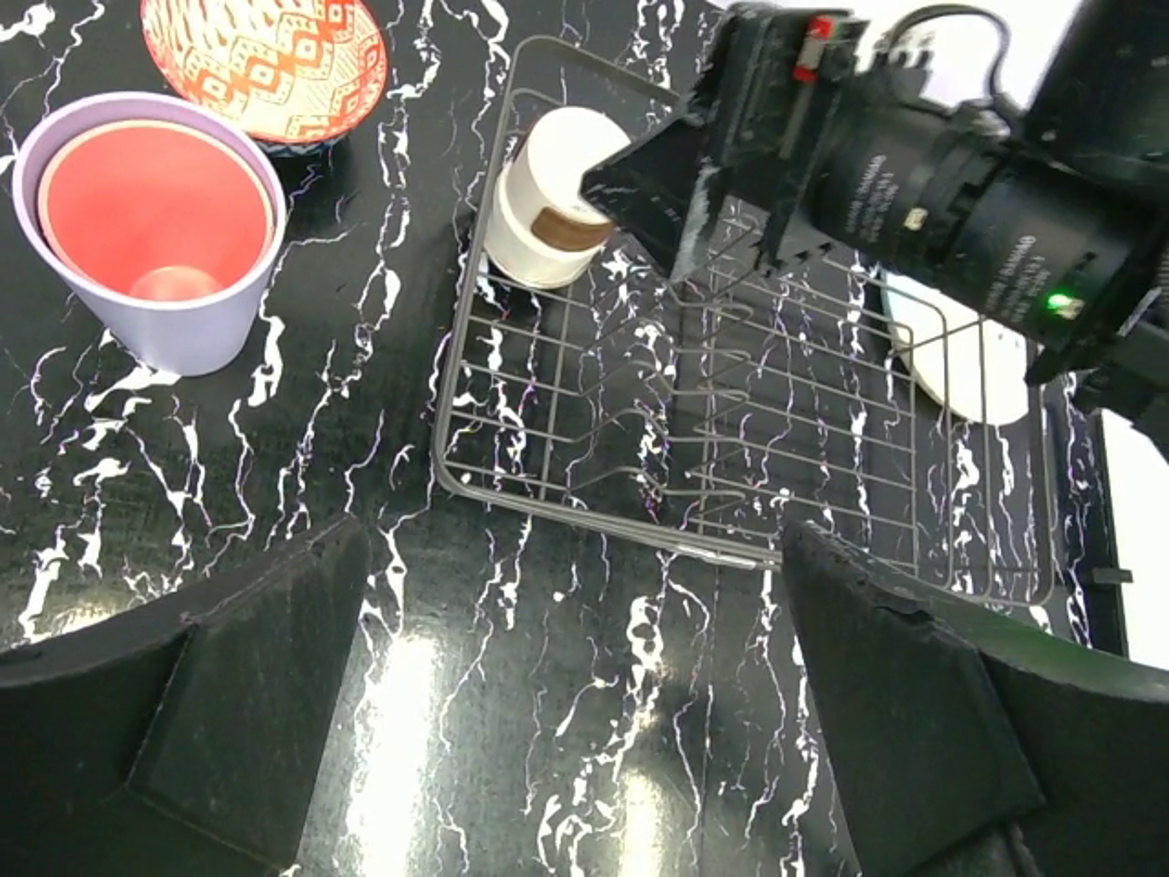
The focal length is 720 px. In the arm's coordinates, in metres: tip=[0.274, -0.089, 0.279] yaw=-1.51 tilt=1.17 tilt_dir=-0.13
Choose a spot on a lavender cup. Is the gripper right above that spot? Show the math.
Lavender cup: at (189, 338)
Where the gripper would land: (372, 596)
Offset right in the picture ≈ -0.098 m
Offset up in the picture ≈ 0.099 m
Picture right, in the arm's axes = (cos(yaw), sin(yaw)) = (cos(-1.51), sin(-1.51)) = (0.061, -0.998)
Picture up, in the arm's axes = (-sin(yaw), cos(yaw)) = (0.998, 0.061)
Move = offset right × picture right + offset up × picture up = -0.098 × (0.061, -0.998) + 0.099 × (0.998, 0.061) = (0.093, 0.104) m
Target = tip + move = (0.274, -0.089) + (0.093, 0.104) = (0.367, 0.015) m
Length of the move = √(0.093² + 0.104²) = 0.140 m
Lined up (within 0.02 m)? 0.140 ≥ 0.02, so no
